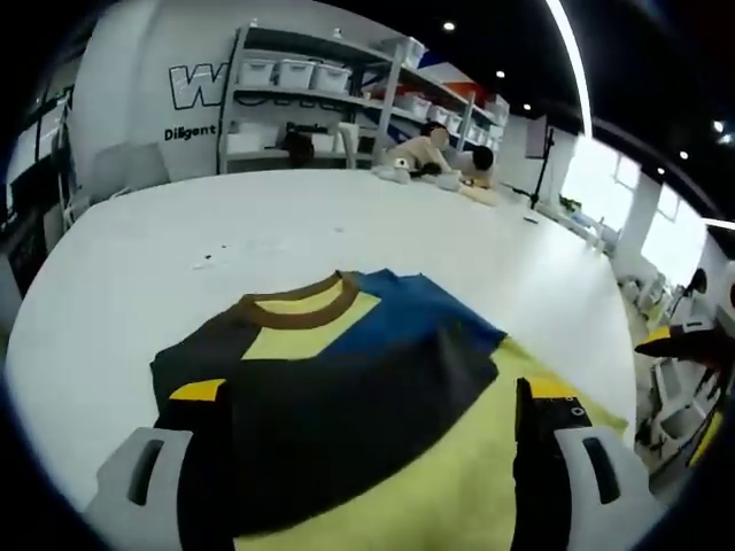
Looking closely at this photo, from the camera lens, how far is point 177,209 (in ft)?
1.320

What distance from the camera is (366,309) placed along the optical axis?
25.5cm

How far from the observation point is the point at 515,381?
0.203 m

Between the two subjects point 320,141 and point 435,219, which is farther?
point 320,141

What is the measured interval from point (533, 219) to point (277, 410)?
4.198 ft

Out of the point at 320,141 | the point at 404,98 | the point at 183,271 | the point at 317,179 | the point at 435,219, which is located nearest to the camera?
the point at 183,271

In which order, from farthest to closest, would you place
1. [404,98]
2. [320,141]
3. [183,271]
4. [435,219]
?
[404,98]
[320,141]
[435,219]
[183,271]

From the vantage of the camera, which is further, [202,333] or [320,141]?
[320,141]

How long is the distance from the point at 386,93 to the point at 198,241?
7.777 feet

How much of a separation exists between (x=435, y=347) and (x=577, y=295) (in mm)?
450

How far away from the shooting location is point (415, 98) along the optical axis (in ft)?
7.122

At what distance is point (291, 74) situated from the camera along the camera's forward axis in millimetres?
1322

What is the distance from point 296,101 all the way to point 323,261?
8.340ft

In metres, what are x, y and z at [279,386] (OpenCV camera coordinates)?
(-0.070, 0.084, 0.161)

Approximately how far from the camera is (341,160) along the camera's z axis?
2.497m

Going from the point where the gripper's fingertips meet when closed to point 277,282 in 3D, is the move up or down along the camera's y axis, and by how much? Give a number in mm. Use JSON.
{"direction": "up", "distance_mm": 41}

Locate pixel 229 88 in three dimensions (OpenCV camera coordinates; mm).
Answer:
(-1005, -1301, 1095)

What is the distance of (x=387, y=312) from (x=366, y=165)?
8.544ft

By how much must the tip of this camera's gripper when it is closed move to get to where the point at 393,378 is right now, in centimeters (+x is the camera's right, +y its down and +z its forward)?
(1.9, 3.4, 6.4)

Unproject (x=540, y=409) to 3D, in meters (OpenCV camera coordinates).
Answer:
(0.068, 0.055, 0.071)

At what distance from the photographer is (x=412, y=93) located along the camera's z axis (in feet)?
8.789

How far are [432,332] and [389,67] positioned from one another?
2.865m

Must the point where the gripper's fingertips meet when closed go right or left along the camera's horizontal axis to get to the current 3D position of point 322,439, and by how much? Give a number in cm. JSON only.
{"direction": "left", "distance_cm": 3.1}

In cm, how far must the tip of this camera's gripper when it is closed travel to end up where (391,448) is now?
7.2

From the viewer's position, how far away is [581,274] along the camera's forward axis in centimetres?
54.5

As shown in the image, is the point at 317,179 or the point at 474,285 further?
the point at 317,179

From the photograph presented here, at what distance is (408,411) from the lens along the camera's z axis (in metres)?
0.165
